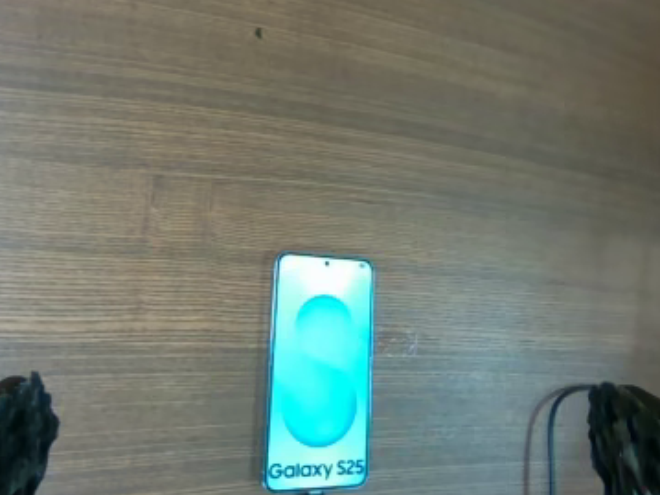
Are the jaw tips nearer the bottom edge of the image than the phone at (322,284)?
Yes.
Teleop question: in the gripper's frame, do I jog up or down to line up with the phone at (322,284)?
In the gripper's own frame, pointing straight at the phone at (322,284) requires the gripper to move down.
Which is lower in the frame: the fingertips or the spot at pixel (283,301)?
In the frame, the fingertips appear lower than the spot at pixel (283,301).
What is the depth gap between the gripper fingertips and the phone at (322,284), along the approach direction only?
Along the tool axis, the phone at (322,284) sits beyond the tool tip by 25.4 centimeters.
